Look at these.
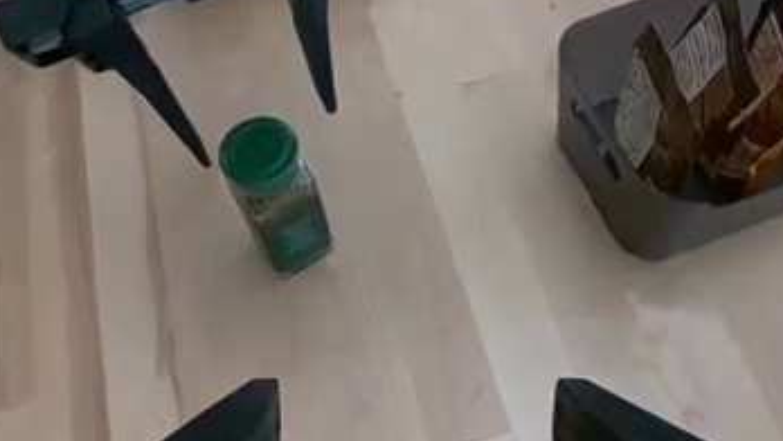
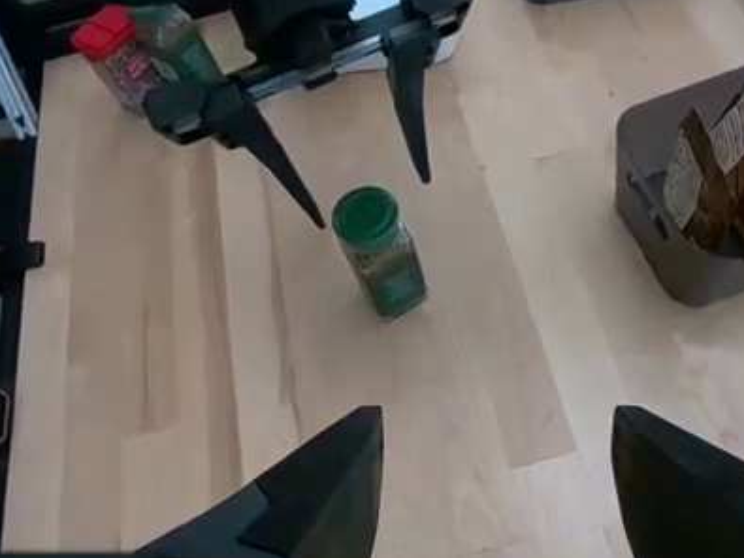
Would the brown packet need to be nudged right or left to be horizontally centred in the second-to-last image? left
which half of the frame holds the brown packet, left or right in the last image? right
